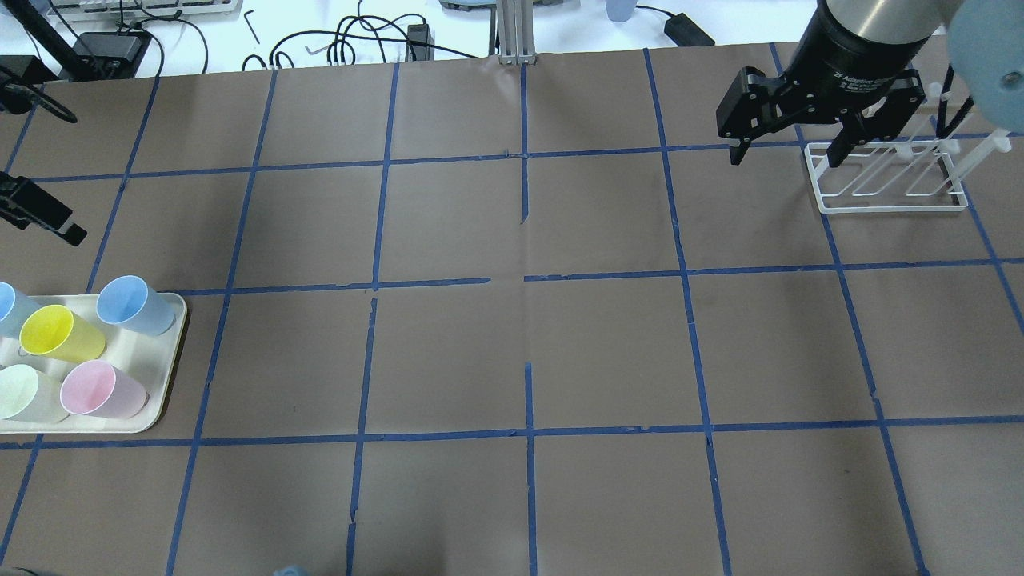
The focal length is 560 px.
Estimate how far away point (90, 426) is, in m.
0.817
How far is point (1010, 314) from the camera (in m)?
0.821
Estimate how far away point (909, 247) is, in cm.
86.8
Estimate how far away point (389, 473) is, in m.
0.773
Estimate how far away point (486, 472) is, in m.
0.767
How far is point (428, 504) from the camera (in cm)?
75.2
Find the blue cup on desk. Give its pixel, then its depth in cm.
(618, 10), 117.6 cm
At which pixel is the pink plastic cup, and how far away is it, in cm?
(97, 387), 80.6 cm
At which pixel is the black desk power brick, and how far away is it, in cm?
(678, 27), 115.9 cm
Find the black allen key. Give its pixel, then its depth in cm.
(249, 12), 129.0 cm
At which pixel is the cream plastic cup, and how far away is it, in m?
(27, 394), 0.773 m
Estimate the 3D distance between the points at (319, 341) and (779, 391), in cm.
68.4
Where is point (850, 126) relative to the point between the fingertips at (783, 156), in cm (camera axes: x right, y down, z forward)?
2.1, -0.8, -7.2
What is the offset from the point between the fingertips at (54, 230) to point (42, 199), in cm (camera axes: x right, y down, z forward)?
5.7, -2.3, -8.4
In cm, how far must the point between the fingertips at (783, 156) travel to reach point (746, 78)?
12.0
